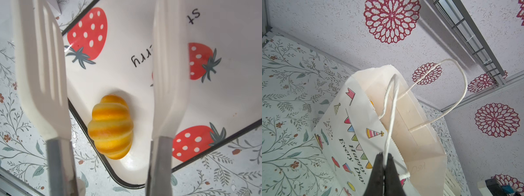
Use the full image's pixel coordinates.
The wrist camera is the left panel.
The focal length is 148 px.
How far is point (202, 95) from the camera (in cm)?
21.4
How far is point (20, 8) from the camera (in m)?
0.061
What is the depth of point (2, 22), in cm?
21.8
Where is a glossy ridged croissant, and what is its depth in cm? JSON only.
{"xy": [111, 126], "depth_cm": 19.7}
